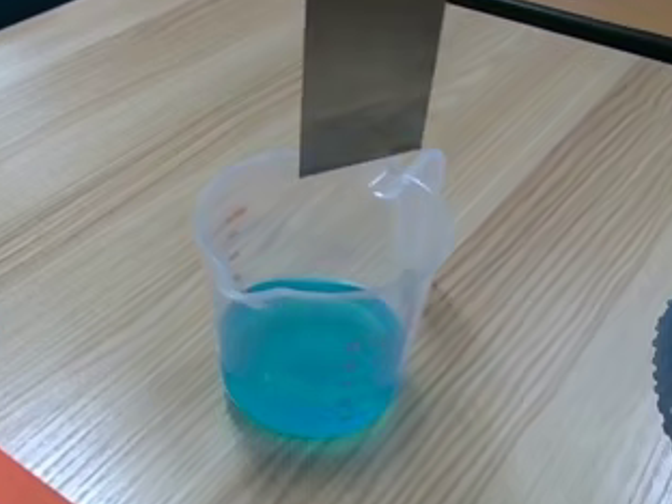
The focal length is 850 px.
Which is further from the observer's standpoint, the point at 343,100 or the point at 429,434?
the point at 429,434

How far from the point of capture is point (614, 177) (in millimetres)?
511

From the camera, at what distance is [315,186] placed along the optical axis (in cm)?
34.9

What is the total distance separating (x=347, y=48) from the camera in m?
0.247

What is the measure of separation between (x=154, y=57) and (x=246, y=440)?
36.1cm

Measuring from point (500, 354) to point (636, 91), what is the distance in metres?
0.298

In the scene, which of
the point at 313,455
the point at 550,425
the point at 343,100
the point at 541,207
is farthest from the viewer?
the point at 541,207

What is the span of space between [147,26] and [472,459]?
0.449 m

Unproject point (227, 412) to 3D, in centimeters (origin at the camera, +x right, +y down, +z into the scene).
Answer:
(-4.5, 6.6, 34.4)

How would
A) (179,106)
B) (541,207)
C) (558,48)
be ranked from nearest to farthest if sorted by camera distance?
1. (541,207)
2. (179,106)
3. (558,48)

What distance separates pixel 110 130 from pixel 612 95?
33.6cm

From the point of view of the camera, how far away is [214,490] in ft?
1.032

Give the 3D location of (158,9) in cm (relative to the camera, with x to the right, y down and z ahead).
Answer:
(-14.3, -19.4, 67.4)

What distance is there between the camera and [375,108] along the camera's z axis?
26.8cm

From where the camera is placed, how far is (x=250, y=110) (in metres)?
0.553

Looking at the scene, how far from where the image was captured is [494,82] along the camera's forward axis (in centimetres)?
60.1

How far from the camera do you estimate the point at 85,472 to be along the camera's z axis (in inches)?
12.41

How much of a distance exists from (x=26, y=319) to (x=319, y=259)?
139 mm

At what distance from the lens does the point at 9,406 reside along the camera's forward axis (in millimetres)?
339

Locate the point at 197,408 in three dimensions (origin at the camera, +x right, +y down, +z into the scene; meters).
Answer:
(-0.058, 0.065, 0.345)

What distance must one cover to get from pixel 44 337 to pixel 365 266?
14.8 cm

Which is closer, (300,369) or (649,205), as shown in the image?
(300,369)

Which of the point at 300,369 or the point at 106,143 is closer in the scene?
the point at 300,369
